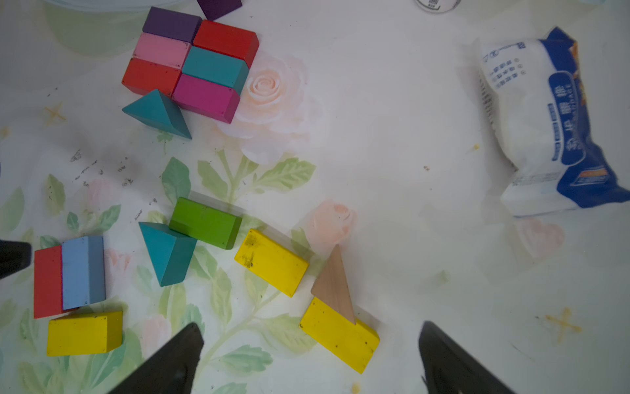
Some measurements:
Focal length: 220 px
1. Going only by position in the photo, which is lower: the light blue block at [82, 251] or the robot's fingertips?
The robot's fingertips.
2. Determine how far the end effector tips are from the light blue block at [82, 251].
25.0 cm.
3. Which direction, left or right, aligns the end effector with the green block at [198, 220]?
Left.
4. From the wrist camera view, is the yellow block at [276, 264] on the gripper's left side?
Yes.
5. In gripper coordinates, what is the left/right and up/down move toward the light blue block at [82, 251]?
Left 22.1 cm, then down 4.3 cm.
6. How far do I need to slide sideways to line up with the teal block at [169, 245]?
Left 12.0 cm.
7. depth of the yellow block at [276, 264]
19.2 cm.
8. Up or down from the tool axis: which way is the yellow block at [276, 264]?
Down.
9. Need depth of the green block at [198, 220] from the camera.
20.4 cm.
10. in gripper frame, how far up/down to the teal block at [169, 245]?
Down 2.4 cm.
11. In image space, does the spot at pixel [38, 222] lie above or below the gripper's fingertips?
Above.
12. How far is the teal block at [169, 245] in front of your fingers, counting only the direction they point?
9.0 cm.
